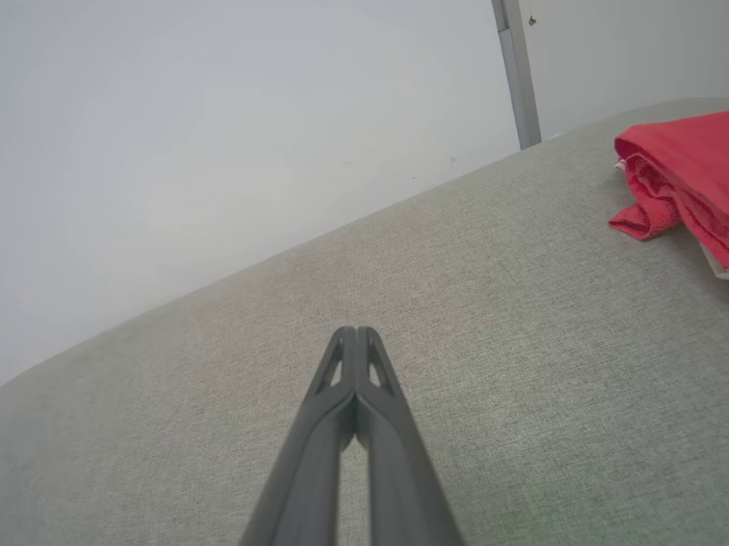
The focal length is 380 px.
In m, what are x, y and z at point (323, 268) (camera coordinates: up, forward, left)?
(0.004, 0.349, 0.039)

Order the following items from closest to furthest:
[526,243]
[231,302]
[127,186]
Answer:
[526,243]
[231,302]
[127,186]

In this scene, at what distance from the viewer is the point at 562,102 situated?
602 millimetres

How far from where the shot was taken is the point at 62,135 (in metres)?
0.49

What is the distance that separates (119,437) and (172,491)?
9.3 cm

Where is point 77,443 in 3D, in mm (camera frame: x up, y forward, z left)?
(-143, 298, 241)

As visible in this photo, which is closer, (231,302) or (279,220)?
(231,302)

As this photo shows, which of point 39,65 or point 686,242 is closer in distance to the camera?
point 686,242

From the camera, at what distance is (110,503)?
23.4cm

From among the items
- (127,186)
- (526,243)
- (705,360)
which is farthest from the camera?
(127,186)

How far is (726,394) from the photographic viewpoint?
0.490 ft

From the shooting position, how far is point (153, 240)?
56.9 cm

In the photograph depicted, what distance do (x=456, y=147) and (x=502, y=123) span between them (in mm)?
72

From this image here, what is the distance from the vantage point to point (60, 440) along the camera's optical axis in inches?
12.32

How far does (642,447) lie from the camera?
147 millimetres

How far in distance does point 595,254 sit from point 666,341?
72 millimetres

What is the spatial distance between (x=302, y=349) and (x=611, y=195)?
0.25 metres

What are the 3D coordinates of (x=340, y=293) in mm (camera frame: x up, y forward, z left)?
(-16, 300, 19)

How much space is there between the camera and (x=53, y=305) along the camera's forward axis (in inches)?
23.13

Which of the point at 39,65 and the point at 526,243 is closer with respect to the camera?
the point at 526,243

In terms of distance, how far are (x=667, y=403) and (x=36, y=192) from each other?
0.72 metres

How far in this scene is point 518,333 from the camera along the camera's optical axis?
0.21 meters

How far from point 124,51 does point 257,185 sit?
9.11 inches
